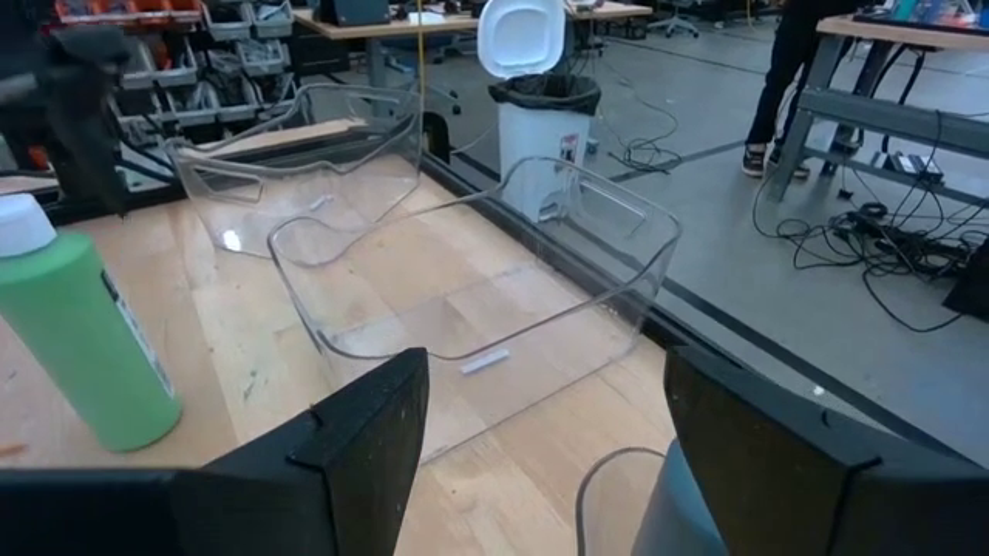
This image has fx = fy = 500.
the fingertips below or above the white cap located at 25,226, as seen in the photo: below
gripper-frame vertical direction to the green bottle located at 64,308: down
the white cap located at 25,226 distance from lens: 24 centimetres
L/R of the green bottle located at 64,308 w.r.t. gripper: left
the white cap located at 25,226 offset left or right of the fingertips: left: 24 centimetres
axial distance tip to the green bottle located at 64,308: 13 centimetres
